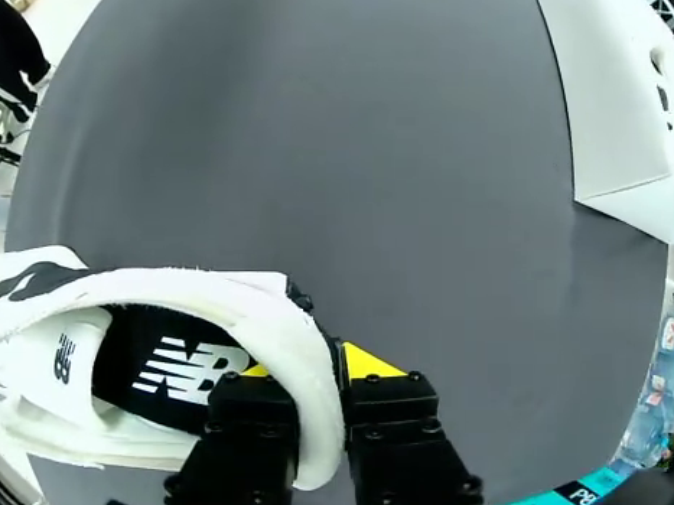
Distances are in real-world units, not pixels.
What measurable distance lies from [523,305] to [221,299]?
0.269 m

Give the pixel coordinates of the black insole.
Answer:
(168, 368)

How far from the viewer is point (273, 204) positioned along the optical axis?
237 millimetres

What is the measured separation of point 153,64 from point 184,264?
22.1 cm

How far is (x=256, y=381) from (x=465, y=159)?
0.247 meters

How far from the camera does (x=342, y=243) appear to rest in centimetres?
23.9

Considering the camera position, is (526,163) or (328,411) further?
(526,163)

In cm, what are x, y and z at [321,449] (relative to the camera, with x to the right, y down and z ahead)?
(-0.4, 6.0, 7.8)

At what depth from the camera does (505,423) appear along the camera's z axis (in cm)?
24.5

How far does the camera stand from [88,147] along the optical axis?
22.6cm

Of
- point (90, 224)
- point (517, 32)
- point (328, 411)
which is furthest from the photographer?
point (517, 32)

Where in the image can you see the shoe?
[132,312]

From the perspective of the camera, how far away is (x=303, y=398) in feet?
0.259

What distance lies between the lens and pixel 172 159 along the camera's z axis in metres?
0.232

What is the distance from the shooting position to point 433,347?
0.242m

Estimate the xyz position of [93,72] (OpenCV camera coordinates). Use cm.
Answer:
(-29.6, -21.4, 22.8)

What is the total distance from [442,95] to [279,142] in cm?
16.0

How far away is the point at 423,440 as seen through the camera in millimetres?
66

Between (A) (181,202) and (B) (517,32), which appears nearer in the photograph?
(A) (181,202)
